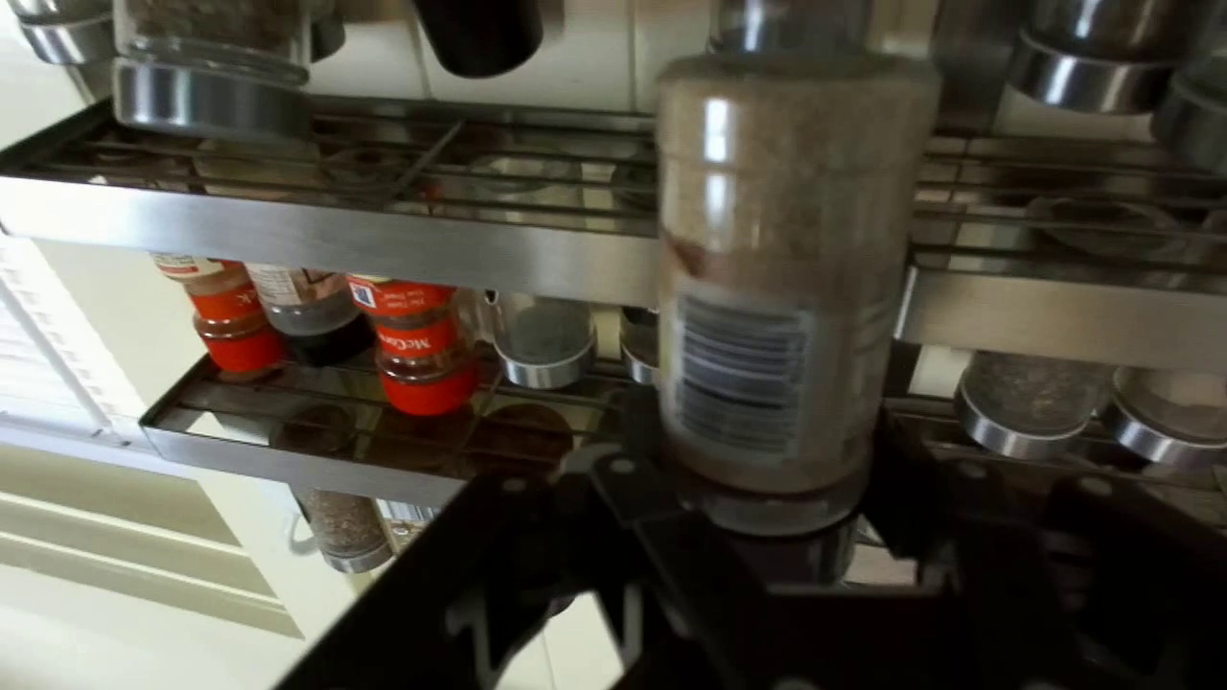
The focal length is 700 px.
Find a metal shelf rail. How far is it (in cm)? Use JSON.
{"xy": [117, 202], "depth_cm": 23.3}
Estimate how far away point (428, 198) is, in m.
0.231
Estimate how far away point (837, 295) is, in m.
0.115
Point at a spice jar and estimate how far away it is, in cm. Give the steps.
Position in the image: (424, 356)
Opposite edges: (377, 351), (461, 324)
Span in pixels = √((461 − 377)² + (351 − 324)²) = 88 px
Physical span ≈ 3.8 cm
Distance from the camera = focal length × physical span ÷ span in pixels = 700 × 3.8 ÷ 88 = 30.2 cm
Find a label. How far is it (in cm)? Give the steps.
Position in the image: (389, 298)
Opposite edges: (352, 294), (445, 304)
Span in pixels = √((445 − 352)² + (304 − 294)²) = 94 px
Physical span ≈ 3.5 cm
Distance from the camera = focal length × physical span ÷ span in pixels = 700 × 3.5 ÷ 94 = 26.1 cm
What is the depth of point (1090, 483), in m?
0.117
